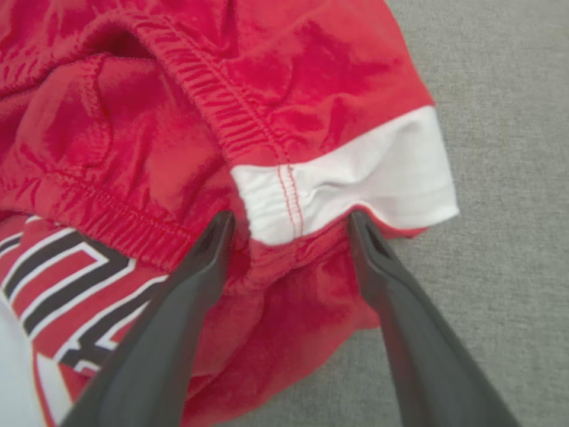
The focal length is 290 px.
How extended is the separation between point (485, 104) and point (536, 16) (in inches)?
3.25

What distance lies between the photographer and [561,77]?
14.0 cm

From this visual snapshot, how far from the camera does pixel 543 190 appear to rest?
12.0cm

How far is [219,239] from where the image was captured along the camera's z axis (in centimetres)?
9.3

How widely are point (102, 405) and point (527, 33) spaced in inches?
9.38

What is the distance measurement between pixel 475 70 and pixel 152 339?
0.594 feet

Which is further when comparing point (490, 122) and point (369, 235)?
point (490, 122)

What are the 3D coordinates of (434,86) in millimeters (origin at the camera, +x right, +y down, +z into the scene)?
(75, -63, 140)

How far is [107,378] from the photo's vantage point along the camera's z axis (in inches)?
2.17

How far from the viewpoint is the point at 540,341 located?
102mm

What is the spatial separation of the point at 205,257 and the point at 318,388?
6.3 cm

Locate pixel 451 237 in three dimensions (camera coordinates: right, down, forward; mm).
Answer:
(67, 10, 115)

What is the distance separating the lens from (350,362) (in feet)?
0.34

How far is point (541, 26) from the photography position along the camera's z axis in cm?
15.3

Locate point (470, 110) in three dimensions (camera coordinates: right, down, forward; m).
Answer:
(0.089, -0.049, 0.135)

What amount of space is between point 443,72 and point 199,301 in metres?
0.16

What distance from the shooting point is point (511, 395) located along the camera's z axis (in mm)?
97

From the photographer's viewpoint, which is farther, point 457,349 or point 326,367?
point 326,367

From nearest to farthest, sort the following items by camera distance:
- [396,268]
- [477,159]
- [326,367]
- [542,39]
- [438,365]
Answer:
[438,365] < [396,268] < [326,367] < [477,159] < [542,39]

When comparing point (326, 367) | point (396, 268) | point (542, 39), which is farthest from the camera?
point (542, 39)

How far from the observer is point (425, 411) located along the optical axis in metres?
0.06

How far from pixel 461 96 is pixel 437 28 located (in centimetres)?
4.9

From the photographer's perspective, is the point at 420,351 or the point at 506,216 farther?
the point at 506,216
